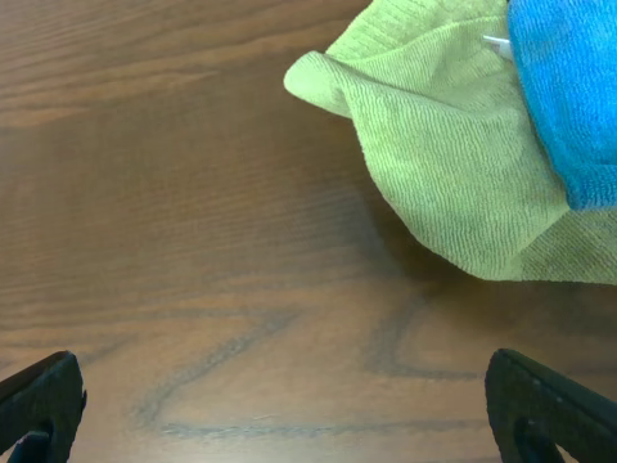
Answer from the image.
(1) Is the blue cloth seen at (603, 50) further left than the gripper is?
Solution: No
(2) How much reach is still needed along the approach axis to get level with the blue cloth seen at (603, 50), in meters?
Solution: Close to 0.140 meters.
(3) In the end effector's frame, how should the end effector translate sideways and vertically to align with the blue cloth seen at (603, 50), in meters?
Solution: It's 0.152 meters to the right and 0.067 meters up in the gripper's frame.
